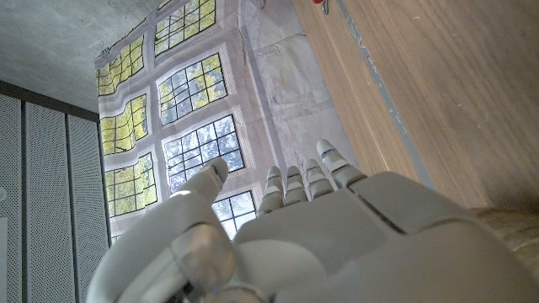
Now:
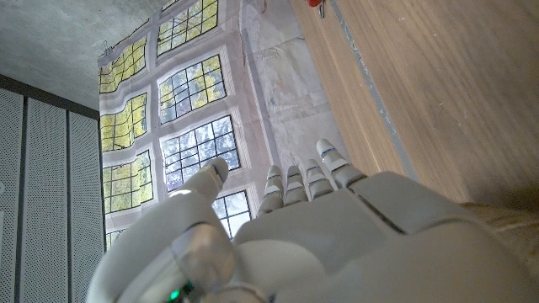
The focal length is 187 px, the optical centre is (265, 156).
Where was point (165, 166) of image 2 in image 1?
[168, 168]
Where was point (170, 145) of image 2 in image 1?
[172, 146]
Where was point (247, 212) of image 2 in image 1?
[253, 212]
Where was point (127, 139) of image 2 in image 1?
[128, 141]
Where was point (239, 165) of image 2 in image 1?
[243, 165]
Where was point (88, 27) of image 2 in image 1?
[83, 28]
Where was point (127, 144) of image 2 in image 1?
[129, 146]
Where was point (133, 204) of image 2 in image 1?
[137, 207]
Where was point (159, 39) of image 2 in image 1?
[156, 39]
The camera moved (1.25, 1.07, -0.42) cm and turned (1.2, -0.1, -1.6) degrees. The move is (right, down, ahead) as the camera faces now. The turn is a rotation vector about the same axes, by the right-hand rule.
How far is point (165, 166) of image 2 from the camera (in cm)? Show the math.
Match in image 1: (168, 168)
Lens distortion: small
Corrected for the turn = (168, 168) rotated by (-1.2, 0.1, 1.6) degrees = (168, 169)
Parallax in x = 168 - 165 = 3 px, too small to triangulate
Depth ≈ 64.4 cm
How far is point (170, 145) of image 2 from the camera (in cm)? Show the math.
Match in image 1: (172, 146)
Lens distortion: small
Corrected for the turn = (172, 146) rotated by (-1.2, 0.1, 1.6) degrees = (173, 147)
Parallax in x = 173 - 170 = 3 px, too small to triangulate
Depth ≈ 65.2 cm
